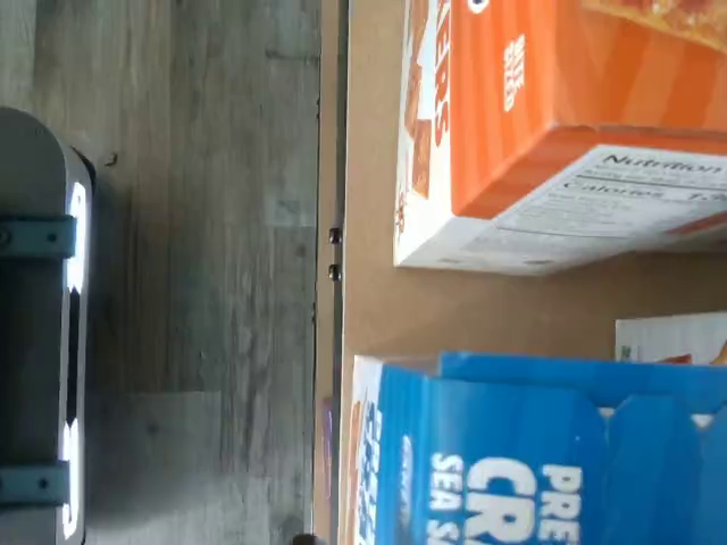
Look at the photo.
What's the z-distance of the spot at <233, 246> from the camera? Use cm. Leave out the unit.
=> 104.1
Is the spot at <228, 298> nearer than 70 centimetres to the camera or not?
=> No.
Along the viewing direction, how far away is the spot at <293, 461>? Use cm. Leave out the unit.
=> 101.9
Checking: how far is the spot at <309, 106> from my camera right now? Use cm. Leave out the unit.
=> 107.3
I'd like to know the distance between the spot at <309, 106> and the spot at <293, 461>. Use cm. Leave out the unit.
=> 54.5
I want to know how far the spot at <282, 218> is from the camera. Use cm. Leave out the unit.
=> 105.3
